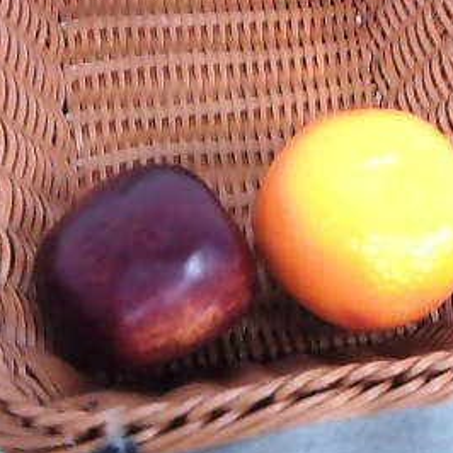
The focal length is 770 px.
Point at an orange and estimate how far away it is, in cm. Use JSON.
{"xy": [370, 220], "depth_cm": 24.0}
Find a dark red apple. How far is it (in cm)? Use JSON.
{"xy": [147, 268], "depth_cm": 22.3}
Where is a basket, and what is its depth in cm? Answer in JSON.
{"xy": [191, 63], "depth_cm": 32.6}
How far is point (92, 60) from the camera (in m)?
0.318
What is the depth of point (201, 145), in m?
0.311
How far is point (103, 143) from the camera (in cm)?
30.3
